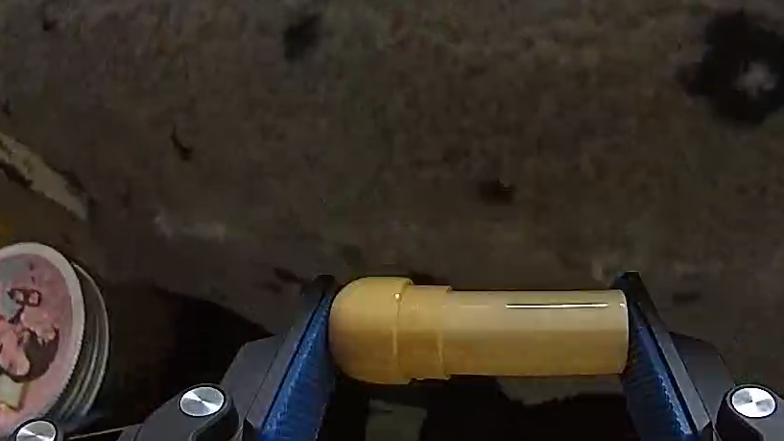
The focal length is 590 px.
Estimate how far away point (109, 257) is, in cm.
26.2
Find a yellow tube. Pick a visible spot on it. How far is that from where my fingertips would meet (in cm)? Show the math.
Where the fingertips would meet: pixel (476, 307), depth ≈ 12.9 cm
Yellow tube: pixel (395, 329), depth ≈ 10.1 cm
Forward = object depth - fingertip depth = 10.1 - 12.9 = -2.8 cm
Right of the fingertips ≈ -1.5 cm
Down from the fingertips ≈ -0.4 cm
Total distance = sqrt(forward^2 + right^2 + down^2) = sqrt((-2.8)^2 + (-1.5)^2 + (-0.4)^2) = 3.2 cm
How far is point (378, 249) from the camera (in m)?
0.18
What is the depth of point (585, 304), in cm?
10.5
